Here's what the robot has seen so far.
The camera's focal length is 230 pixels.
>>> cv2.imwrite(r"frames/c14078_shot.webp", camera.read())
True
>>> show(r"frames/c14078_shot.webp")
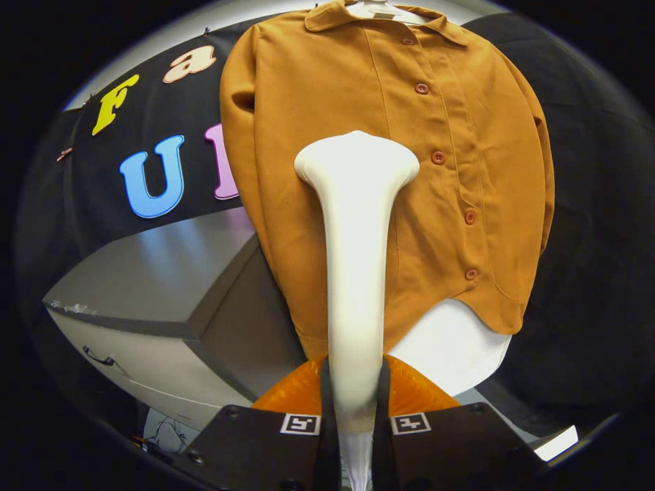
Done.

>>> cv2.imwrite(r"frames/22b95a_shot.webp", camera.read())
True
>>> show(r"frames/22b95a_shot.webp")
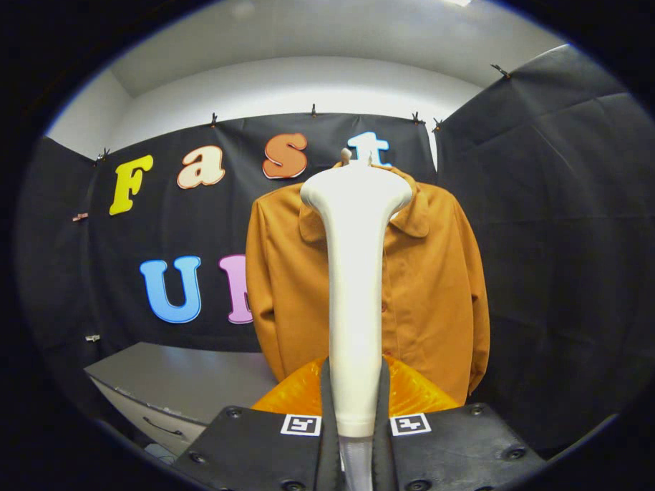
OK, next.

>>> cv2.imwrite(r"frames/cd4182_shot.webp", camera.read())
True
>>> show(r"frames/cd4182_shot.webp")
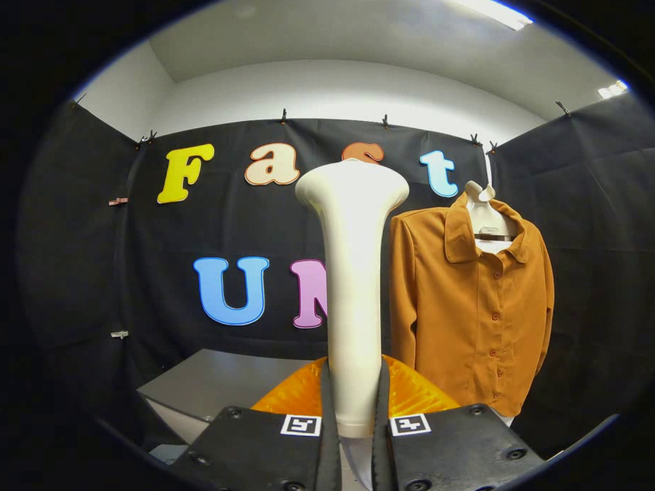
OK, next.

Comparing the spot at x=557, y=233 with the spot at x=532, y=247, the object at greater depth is the spot at x=557, y=233.
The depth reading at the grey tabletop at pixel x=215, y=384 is 37.3 centimeters.
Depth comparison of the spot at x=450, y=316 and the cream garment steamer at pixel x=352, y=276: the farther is the spot at x=450, y=316.
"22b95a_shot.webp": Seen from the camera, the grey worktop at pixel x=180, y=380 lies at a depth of 34.5 centimeters.
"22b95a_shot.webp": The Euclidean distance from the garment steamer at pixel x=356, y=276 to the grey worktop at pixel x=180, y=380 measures 51.0 centimeters.
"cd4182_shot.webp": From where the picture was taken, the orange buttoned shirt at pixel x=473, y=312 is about 37.4 centimeters away.
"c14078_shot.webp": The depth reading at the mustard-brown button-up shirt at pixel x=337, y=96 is 19.5 centimeters.
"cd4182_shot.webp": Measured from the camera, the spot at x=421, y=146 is 104.5 centimeters away.
